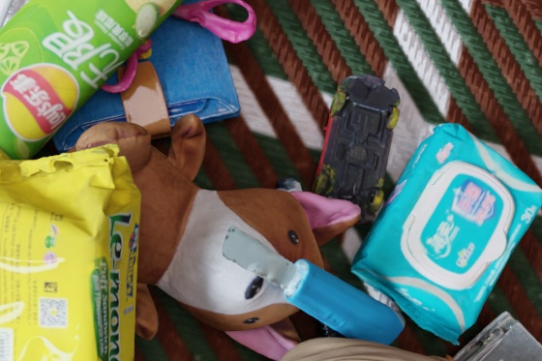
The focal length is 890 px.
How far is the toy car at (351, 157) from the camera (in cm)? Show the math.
Opposite edges: (374, 76), (348, 201)
Real span: about 9.1 cm
Span in the image = sqrt((374 - 348)^2 + (201 - 76)^2) = 128 px
Depth = focal length * real span / span in the image = 890 * 9.1 / 128 = 63.3 cm
